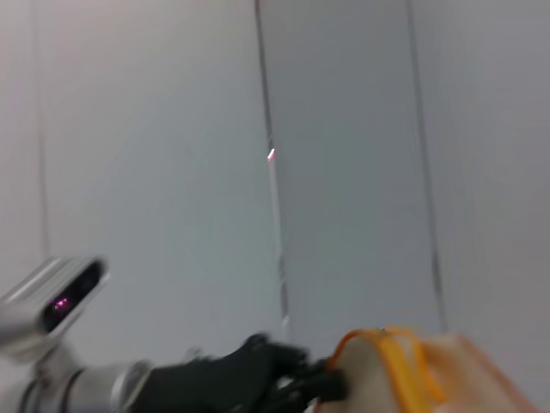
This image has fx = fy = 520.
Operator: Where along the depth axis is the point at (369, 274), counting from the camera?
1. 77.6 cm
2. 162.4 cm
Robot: 1.
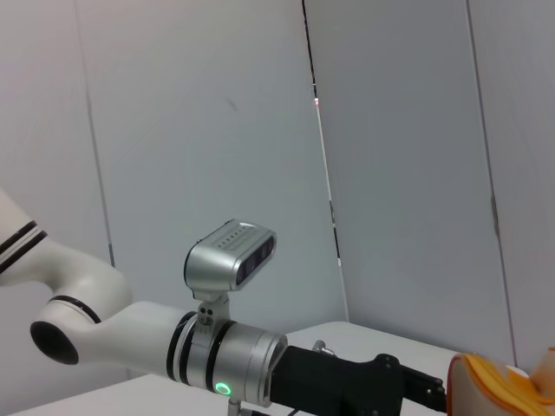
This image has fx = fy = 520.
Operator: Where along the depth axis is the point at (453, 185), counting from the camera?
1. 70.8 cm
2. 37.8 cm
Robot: 1.
